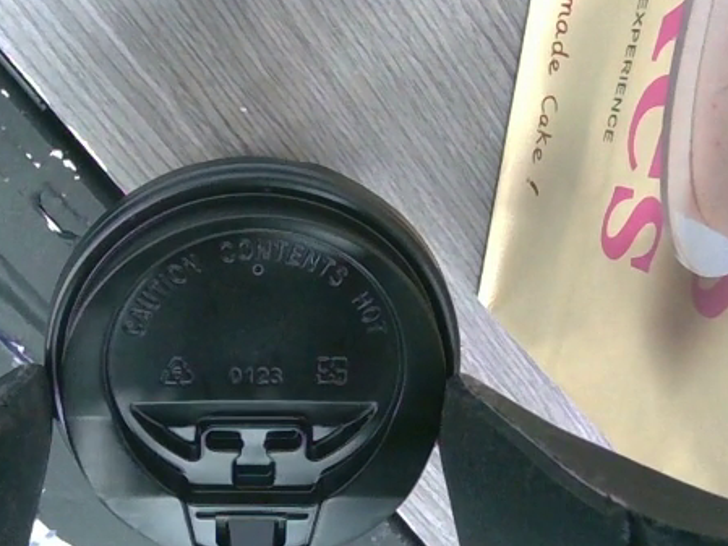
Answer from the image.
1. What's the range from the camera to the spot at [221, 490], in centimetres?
14.3 centimetres
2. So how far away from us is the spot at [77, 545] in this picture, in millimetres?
259 millimetres
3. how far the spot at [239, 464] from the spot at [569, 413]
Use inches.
6.9 inches
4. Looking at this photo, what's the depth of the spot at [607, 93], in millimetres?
192 millimetres
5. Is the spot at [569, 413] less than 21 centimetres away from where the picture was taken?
No
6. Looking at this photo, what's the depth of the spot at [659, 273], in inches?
6.6 inches
